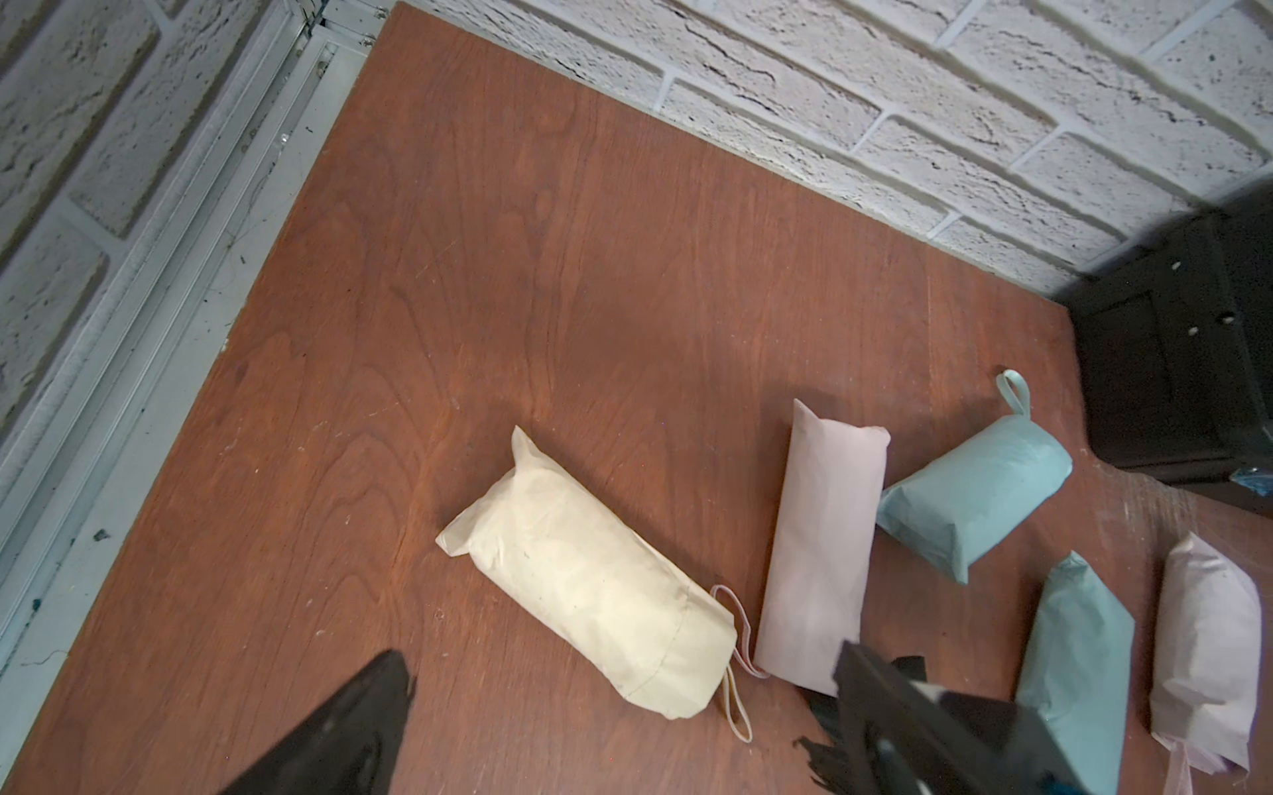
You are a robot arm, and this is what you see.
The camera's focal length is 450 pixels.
Looking at the pink pouch seen at [815, 589], how wide is it? No need to be exact. Spell it out. -> Six centimetres.
